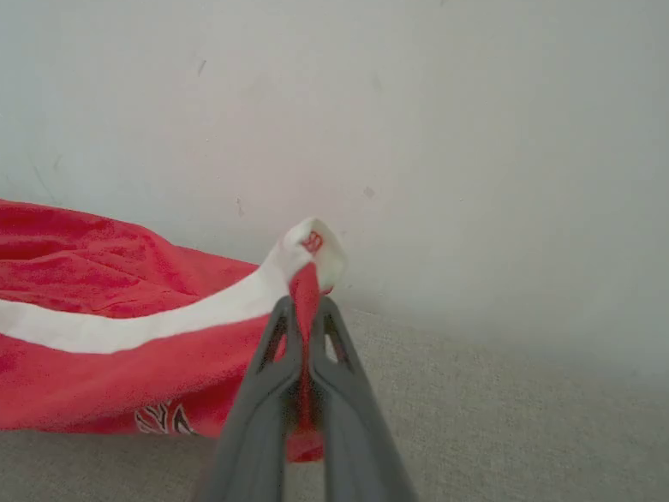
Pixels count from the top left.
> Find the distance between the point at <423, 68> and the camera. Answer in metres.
0.281 m
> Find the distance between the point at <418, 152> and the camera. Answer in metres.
0.317 m
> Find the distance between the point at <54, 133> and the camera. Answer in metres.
0.411 m
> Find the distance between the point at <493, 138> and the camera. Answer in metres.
0.295 m
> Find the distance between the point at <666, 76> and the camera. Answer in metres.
0.246 m
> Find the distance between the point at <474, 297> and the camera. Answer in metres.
0.378 m
